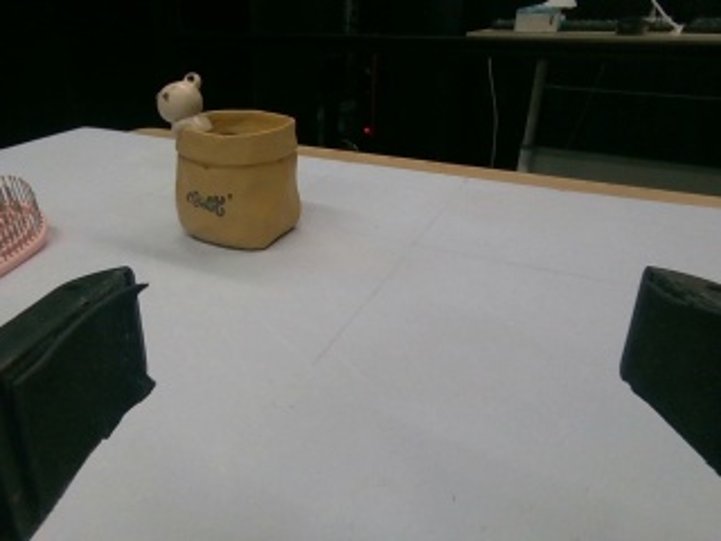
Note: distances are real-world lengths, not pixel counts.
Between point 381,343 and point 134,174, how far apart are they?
343 millimetres

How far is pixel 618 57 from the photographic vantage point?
38.44 inches

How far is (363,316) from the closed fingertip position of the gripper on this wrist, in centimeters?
14.6

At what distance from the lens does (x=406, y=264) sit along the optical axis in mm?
308

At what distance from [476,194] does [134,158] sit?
355mm

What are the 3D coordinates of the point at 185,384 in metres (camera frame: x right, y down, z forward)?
(-0.077, 0.050, 0.212)

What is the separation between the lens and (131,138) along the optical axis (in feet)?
1.914

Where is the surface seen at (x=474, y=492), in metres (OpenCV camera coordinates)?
(0.038, 0.075, 0.167)

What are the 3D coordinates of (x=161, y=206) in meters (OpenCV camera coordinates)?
(-0.163, -0.052, 0.393)

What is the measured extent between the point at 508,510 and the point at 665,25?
145.1 centimetres

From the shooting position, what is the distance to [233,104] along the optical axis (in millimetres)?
1506

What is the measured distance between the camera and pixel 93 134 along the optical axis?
598 millimetres

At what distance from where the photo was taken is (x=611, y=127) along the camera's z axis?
5.249ft

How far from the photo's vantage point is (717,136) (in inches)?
58.45

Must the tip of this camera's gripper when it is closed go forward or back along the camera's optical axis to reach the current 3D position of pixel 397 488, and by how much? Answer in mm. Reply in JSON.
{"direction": "forward", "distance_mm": 56}

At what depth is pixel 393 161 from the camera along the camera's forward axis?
1.747 ft

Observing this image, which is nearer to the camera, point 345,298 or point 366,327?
point 366,327

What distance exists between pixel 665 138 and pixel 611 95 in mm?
211

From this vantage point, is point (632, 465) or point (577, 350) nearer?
point (632, 465)

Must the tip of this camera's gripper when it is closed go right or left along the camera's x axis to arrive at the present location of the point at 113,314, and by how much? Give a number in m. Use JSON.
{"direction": "left", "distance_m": 0.045}

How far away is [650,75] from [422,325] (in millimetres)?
1631

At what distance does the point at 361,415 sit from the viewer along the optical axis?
197 mm

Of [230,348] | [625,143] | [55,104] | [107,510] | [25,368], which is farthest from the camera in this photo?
[625,143]

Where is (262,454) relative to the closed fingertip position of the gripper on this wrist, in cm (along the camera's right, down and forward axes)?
(-4.1, 6.2, 6.7)

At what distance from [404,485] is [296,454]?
0.134 ft

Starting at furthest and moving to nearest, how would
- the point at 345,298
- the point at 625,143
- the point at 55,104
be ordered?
the point at 625,143, the point at 55,104, the point at 345,298

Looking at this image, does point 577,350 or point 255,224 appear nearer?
point 577,350
